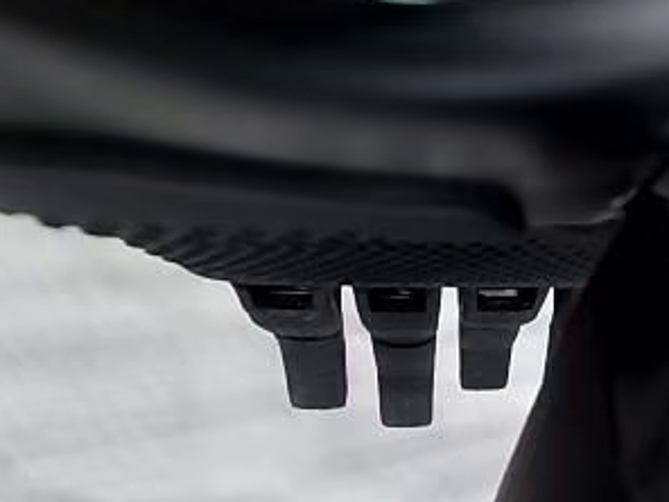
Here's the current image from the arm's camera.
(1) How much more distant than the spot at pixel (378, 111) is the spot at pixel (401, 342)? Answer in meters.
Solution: 0.092 m
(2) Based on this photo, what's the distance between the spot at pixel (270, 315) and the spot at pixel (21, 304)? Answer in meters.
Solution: 0.515 m
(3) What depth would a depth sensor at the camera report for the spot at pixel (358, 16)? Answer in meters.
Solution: 0.051 m
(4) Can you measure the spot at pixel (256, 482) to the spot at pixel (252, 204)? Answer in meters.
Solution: 0.574 m
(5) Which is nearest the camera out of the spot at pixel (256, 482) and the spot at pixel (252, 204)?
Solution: The spot at pixel (252, 204)
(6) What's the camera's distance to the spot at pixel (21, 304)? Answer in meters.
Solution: 0.598 m
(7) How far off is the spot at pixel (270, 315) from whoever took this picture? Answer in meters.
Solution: 0.134 m
